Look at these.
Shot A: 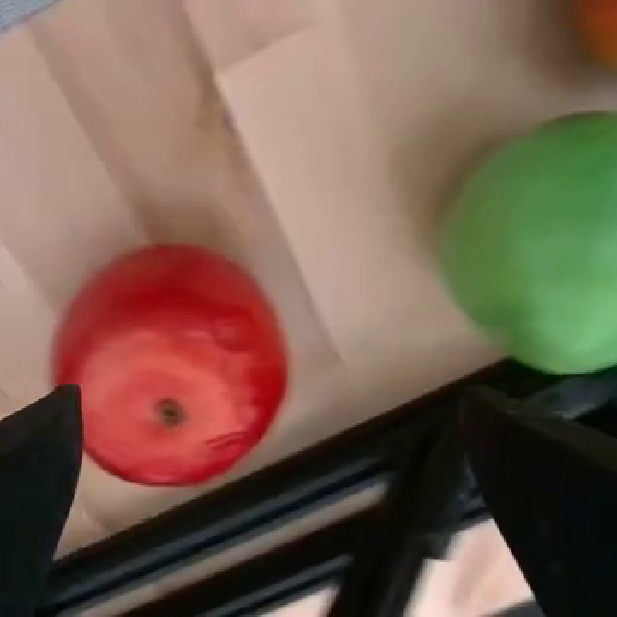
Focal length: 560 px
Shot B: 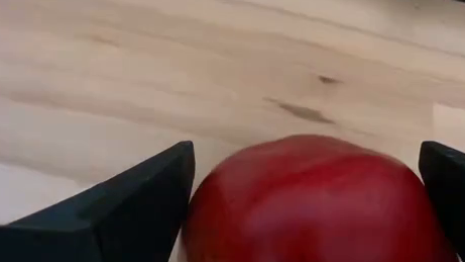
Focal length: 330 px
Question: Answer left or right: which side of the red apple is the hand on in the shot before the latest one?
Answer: right

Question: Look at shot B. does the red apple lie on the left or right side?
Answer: right

